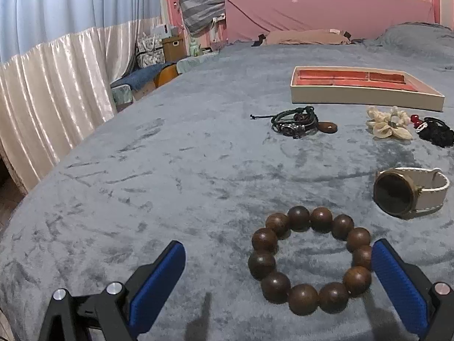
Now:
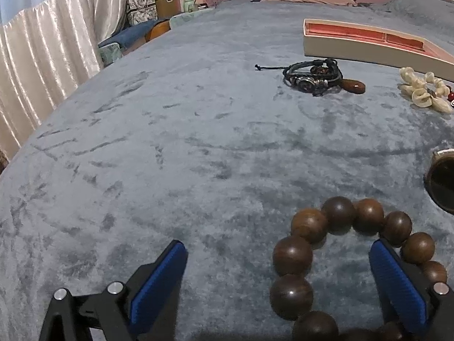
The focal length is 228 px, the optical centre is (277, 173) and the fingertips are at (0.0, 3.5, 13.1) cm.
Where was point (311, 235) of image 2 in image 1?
[276, 228]
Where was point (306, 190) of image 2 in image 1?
[279, 204]
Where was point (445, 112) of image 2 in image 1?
[406, 139]
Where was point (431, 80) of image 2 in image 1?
[395, 113]
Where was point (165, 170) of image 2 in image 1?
[183, 194]
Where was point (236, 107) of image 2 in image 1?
[234, 150]
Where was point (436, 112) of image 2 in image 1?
[397, 139]
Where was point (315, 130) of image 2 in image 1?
[290, 165]
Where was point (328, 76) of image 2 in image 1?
[306, 121]
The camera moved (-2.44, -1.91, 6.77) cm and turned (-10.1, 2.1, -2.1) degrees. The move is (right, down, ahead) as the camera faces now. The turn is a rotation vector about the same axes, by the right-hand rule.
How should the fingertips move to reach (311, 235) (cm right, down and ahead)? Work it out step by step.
In image 1: (276, 228)
Lens distortion: small
Corrected for the turn = (276, 228) rotated by (10.1, -2.1, 2.1) degrees = (267, 187)
Shift in y = 187 - 235 = -48 px
Pixels from centre = 187 - 173 = 14 px
Depth = (focal length * move down - pixels from centre * move ahead) / shift = (228 * (-1.91) - 14 * 6.77) / (-48) = (-435.48 - 94.78) / (-48) = -530.26 / (-48) = 11.0 cm
Right of the camera = (x - centre x) * depth / focal length = (311 - 277) * 11.0 / 228 = 1.6 cm
Down from the camera = (y - centre y) * depth / focal length = (235 - 173) * 11.0 / 228 = 3.0 cm
Offset = (right, down, depth) - fingertips = (1.6, 3.0, 11.0) - (0.0, 3.5, 13.1) = (1.6, -0.5, -2.1) cm
If I closed now, would that point be between the fingertips? yes
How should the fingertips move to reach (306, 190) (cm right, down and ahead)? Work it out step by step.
In image 1: (279, 204)
Lens distortion: small
Corrected for the turn = (279, 204) rotated by (10.1, -2.1, 2.1) degrees = (270, 164)
Shift in x = 270 - 306 = -36 px
Pixels from centre = 270 - 277 = -7 px
Depth = (focal length * move right - pixels from centre * move ahead) / shift = (228 * (-2.44) - (-7) * 6.77) / (-36) = (-556.32 - (-47.39)) / (-36) = -508.93 / (-36) = 14.1 cm
Right of the camera = (x - centre x) * depth / focal length = (306 - 277) * 14.1 / 228 = 1.8 cm
Down from the camera = (y - centre y) * depth / focal length = (190 - 173) * 14.1 / 228 = 1.1 cm
Offset = (right, down, depth) - fingertips = (1.8, 1.1, 14.1) - (0.0, 3.5, 13.1) = (1.8, -2.4, 1.0) cm
If I closed now, would that point be between the fingertips? no
